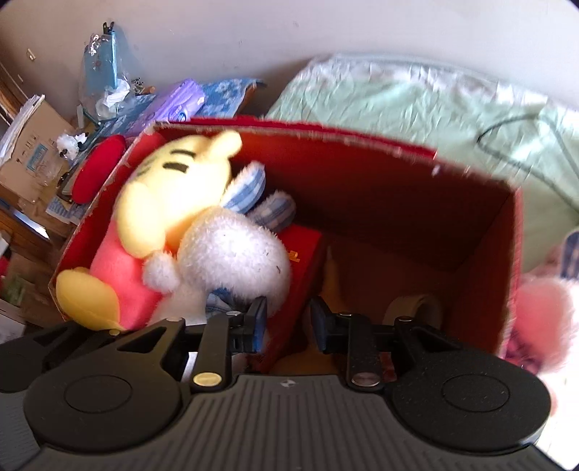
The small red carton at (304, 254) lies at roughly 20.5 cm from the camera.
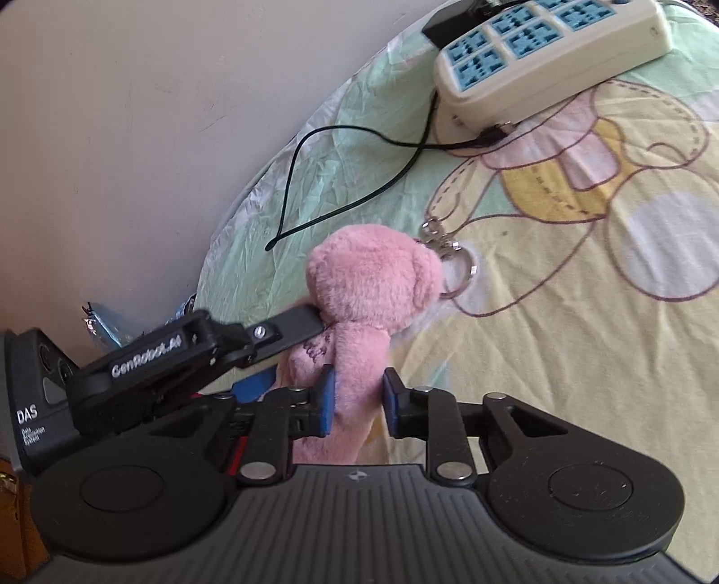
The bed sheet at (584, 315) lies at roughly 11.2 cm from the camera.
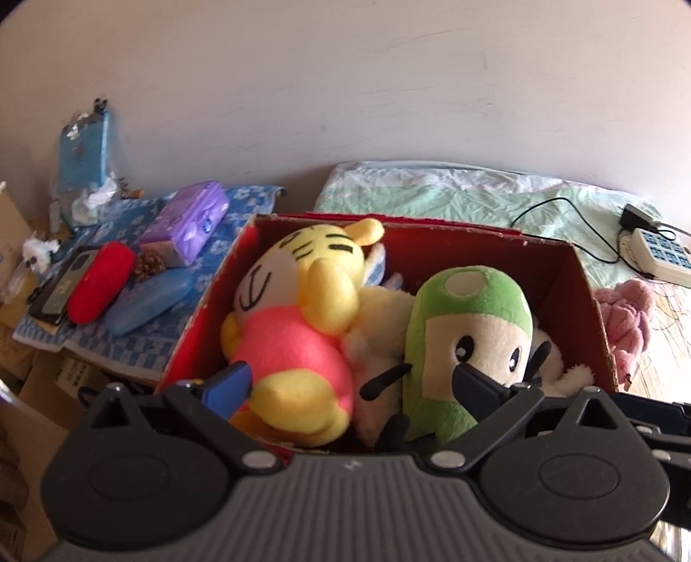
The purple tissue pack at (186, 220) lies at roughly 42.6 cm from the camera.
